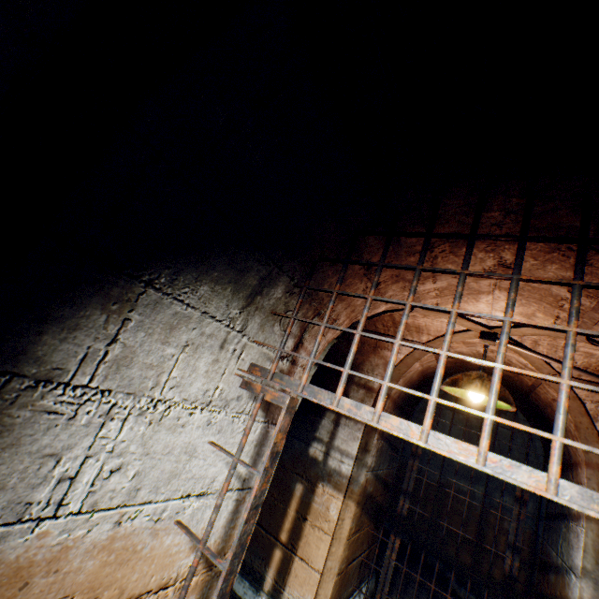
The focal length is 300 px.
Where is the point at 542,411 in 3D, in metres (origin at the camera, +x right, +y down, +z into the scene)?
(2.58, 1.19, 3.18)

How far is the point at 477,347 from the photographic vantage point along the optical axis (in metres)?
2.78

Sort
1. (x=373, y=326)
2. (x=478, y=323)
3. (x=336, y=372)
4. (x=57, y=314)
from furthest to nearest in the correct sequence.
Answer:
(x=336, y=372), (x=373, y=326), (x=478, y=323), (x=57, y=314)

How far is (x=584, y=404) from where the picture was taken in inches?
92.9

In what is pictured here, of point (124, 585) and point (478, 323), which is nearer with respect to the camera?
point (124, 585)

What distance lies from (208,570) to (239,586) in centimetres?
248

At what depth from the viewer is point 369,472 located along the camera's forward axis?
10.8ft

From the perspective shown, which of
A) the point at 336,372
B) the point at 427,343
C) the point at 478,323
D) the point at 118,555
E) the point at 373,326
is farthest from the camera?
the point at 336,372

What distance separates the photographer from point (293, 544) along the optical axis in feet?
10.2

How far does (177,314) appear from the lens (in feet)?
3.33

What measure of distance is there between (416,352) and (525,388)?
126 centimetres

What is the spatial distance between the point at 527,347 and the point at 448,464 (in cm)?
527

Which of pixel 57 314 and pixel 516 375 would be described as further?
pixel 516 375

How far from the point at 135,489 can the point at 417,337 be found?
2561 millimetres

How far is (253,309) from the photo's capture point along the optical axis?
128 cm

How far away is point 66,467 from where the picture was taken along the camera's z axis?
2.70 feet

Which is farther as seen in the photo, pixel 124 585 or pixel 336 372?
pixel 336 372

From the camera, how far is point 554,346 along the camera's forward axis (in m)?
2.16

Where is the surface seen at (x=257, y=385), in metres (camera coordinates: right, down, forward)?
(-0.18, 0.37, 1.30)

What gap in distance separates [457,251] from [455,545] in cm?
661

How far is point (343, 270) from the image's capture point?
4.24 feet

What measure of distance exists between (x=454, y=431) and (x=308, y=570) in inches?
188

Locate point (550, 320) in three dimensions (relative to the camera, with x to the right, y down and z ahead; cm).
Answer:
(145, 12, 173)
